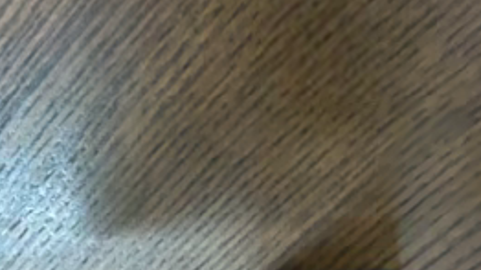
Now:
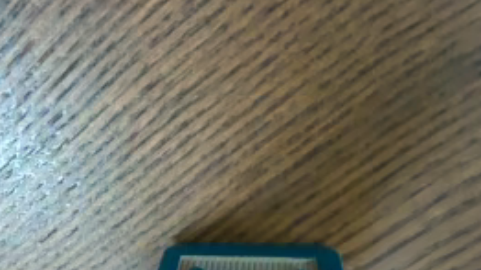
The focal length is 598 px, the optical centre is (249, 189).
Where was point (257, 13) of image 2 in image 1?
[293, 95]
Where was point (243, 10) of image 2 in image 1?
[281, 94]
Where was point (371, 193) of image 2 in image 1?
[400, 224]
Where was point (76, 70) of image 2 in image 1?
[158, 152]
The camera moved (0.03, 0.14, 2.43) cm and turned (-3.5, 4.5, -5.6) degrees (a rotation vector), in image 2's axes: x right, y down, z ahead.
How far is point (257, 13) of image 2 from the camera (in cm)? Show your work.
Match in image 1: (293, 95)
Lens distortion: small
With the camera's turn undone = (293, 95) rotated by (3.5, -4.5, 5.6) degrees = (257, 60)
Parallax in y = 60 - 13 = 47 px
Pixels from centre = 60 - 189 = -129 px
Depth = (focal length * move down - pixels from centre * move ahead) / parallax = (598 * 0.14 - (-129) * 2.43) / 47 = (83.72 - (-313.47)) / 47 = 397.19 / 47 = 8.5 cm
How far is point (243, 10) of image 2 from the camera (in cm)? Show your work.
Match in image 1: (281, 94)
Lens distortion: small
With the camera's turn undone = (281, 94) rotated by (3.5, -4.5, 5.6) degrees = (245, 58)
Parallax in y = 58 - 10 = 48 px
Pixels from centre = 58 - 189 = -131 px
Depth = (focal length * move down - pixels from centre * move ahead) / parallax = (598 * 0.14 - (-131) * 2.43) / 48 = (83.72 - (-318.33)) / 48 = 402.05 / 48 = 8.4 cm
